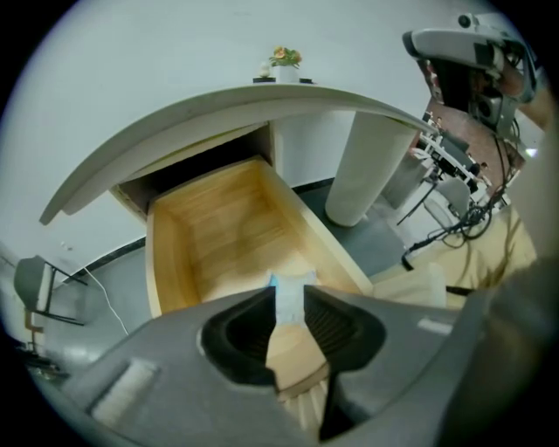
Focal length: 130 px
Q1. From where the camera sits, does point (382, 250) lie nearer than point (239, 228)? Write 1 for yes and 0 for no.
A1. 0

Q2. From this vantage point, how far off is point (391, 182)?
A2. 1.453 meters.

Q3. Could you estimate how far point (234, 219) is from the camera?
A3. 0.257 meters.

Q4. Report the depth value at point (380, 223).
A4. 1.160 meters.

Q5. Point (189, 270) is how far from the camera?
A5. 0.205 meters.

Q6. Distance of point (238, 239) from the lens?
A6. 0.239 meters.

